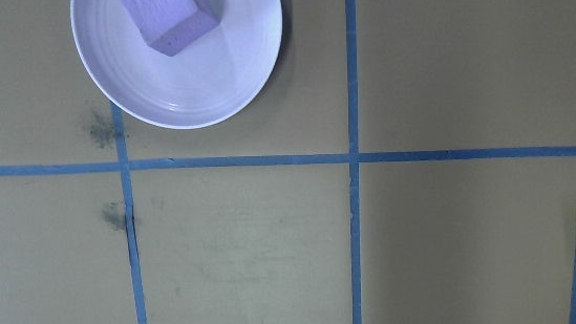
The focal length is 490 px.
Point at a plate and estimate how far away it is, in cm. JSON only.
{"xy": [199, 87], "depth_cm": 48.6}
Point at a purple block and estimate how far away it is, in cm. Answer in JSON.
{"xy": [171, 14], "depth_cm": 41.5}
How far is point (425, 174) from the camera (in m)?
0.51
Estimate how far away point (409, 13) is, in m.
0.47
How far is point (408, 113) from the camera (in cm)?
49.5
